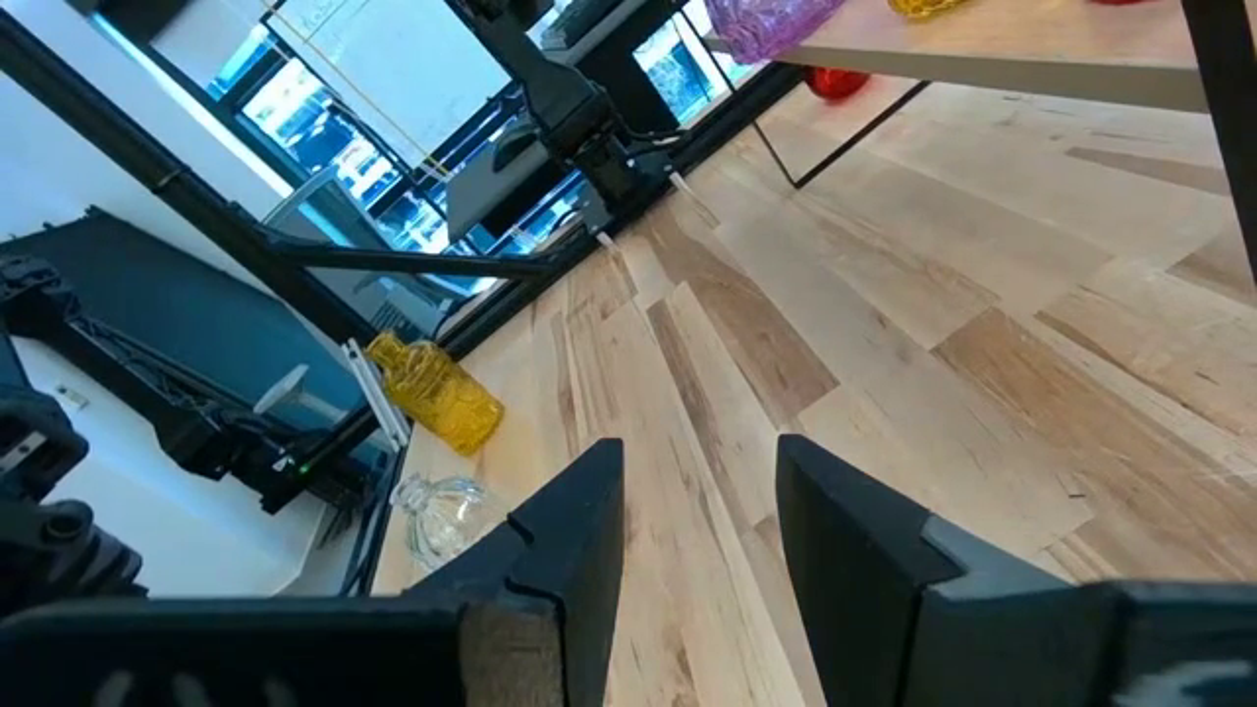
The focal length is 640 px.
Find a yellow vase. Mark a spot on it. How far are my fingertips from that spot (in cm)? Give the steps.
Where the fingertips would meet: pixel (703, 464), depth: about 10.9 cm
Yellow vase: pixel (435, 391), depth: about 56.8 cm
Ahead = object depth - fingertip depth = 56.8 - 10.9 = 45.9 cm
Right of the fingertips: about -19.5 cm
Down from the fingertips: about 1.4 cm
Straight-line distance = sqrt(ahead^2 + right^2 + down^2) = sqrt(45.9^2 + (-19.5)^2 + 1.4^2) = 49.9 cm
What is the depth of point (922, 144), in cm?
46.3
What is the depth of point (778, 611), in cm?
27.7
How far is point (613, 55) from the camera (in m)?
1.055
